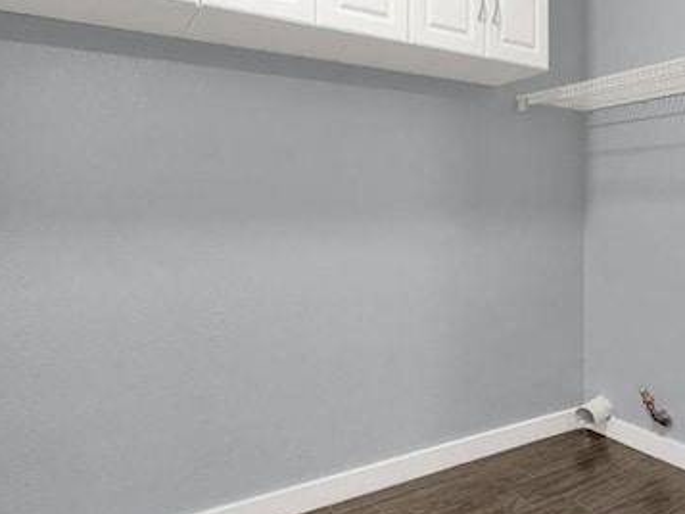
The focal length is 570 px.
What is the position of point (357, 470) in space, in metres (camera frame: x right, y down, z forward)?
(0.08, 0.79, 2.22)

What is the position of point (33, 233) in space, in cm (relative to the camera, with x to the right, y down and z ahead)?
(-84, -8, 178)

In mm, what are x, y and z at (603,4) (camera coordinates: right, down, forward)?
(1216, -1178, 2433)

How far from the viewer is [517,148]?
8.04 feet

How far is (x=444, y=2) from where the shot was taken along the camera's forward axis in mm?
1871

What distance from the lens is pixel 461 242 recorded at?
7.75 feet

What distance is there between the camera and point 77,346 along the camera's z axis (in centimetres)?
184

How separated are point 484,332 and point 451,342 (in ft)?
0.56

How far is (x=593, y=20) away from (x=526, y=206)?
0.96m

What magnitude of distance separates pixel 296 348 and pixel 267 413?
232mm

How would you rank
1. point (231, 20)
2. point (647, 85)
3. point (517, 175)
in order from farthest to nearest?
point (517, 175), point (647, 85), point (231, 20)

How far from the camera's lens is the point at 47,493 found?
1.84 meters

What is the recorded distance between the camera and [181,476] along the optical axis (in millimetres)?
1984

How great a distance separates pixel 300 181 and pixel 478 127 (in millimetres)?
830

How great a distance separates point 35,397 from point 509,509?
5.04 ft

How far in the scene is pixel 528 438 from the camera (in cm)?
254

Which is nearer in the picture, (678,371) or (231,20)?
(231,20)

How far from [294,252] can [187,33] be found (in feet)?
2.58

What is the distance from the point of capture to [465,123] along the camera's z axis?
7.65 feet

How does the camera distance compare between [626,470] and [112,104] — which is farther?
[626,470]

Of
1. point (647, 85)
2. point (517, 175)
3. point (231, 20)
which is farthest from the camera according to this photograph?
point (517, 175)

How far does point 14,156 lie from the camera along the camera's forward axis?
1.75m

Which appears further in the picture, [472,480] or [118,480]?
[472,480]
